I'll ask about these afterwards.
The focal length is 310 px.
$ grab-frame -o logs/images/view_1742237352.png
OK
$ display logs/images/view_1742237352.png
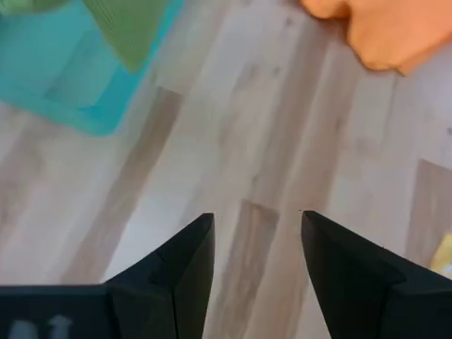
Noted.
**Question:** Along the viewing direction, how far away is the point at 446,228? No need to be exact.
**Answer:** around 309 mm

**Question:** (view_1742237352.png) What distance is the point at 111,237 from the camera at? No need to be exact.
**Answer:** around 264 mm

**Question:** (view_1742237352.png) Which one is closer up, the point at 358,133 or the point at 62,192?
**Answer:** the point at 62,192

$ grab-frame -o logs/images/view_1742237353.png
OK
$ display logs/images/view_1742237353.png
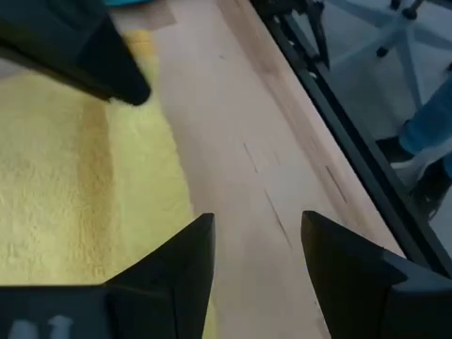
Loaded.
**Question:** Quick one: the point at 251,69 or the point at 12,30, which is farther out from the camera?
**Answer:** the point at 251,69

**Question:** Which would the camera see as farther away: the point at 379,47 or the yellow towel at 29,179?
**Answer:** the point at 379,47

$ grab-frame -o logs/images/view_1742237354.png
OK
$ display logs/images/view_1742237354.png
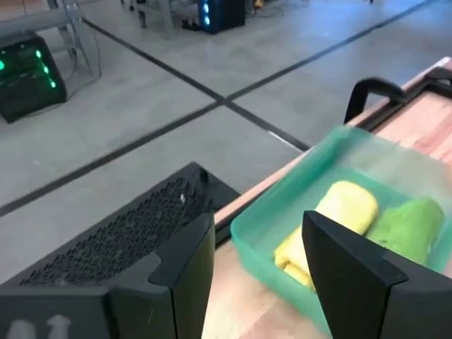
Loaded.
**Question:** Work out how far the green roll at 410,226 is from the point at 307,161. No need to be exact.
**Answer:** around 160 mm

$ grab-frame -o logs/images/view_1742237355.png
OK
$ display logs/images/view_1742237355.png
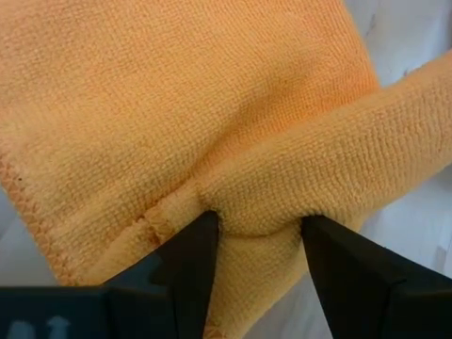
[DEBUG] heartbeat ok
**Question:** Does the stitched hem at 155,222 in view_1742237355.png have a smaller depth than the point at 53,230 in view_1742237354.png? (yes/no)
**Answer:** yes

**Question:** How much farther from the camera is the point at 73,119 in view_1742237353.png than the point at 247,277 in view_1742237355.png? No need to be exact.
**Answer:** 74 mm

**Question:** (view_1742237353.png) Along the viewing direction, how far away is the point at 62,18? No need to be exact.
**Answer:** around 104 mm

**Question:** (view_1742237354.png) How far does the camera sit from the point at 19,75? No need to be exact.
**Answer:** around 2085 mm

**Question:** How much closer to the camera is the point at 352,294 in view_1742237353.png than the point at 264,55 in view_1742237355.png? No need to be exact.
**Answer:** 47 mm

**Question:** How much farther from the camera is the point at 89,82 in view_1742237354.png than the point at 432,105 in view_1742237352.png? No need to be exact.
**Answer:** 2198 mm

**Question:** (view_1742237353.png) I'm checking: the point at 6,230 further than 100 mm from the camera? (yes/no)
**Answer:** yes

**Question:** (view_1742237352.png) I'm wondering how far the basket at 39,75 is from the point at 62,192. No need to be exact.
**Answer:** around 124 mm

